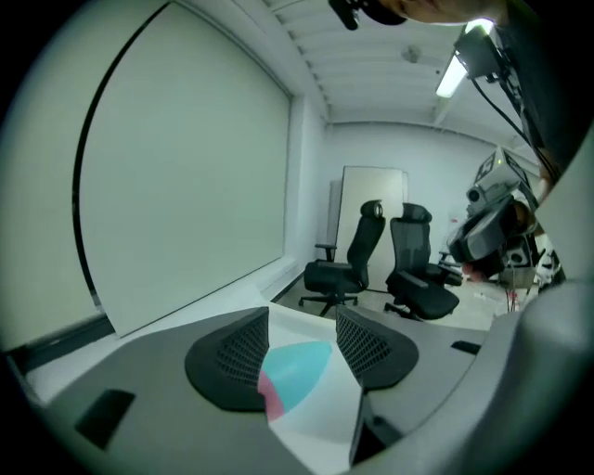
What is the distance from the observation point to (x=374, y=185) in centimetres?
187.0

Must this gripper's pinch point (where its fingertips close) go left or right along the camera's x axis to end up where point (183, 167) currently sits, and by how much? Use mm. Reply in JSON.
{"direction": "left", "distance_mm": 723}

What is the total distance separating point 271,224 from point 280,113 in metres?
1.346

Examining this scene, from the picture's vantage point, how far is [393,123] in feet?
5.861

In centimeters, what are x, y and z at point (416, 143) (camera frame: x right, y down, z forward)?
(193.9, -159.7, 170.2)

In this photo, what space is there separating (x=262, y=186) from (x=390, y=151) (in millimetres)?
2182

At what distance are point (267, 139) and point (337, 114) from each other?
171.3 centimetres

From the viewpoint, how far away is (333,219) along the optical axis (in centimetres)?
246.7

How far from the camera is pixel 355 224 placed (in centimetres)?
197.7

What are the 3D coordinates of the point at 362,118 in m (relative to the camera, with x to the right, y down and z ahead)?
(1.045, -2.053, 1.862)

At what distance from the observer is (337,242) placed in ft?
6.814

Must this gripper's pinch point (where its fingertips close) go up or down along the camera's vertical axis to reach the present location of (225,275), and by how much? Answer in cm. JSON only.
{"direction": "down", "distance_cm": 26.3}

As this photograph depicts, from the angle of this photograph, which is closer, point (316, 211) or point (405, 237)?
point (405, 237)

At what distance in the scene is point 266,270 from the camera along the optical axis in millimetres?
1456

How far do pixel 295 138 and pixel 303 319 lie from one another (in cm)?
191.2

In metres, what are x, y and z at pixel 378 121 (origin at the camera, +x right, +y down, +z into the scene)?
(1.301, -1.982, 1.792)

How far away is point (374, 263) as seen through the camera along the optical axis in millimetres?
1902

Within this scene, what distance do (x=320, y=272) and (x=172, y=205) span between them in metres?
1.222

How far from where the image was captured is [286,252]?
1885 millimetres

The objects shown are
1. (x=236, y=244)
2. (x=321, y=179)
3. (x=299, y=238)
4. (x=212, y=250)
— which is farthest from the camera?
(x=321, y=179)

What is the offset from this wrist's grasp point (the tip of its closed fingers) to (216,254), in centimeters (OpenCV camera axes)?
(-65.9, 7.9, 86.8)

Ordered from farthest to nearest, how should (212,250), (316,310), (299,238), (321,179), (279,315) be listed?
(321,179) > (299,238) > (316,310) > (212,250) > (279,315)

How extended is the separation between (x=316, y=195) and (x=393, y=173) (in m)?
1.234

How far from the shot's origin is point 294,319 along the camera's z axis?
0.936ft

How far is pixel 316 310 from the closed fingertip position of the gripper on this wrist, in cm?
153.2

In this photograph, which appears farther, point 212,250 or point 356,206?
point 356,206

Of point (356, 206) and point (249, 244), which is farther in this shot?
point (356, 206)
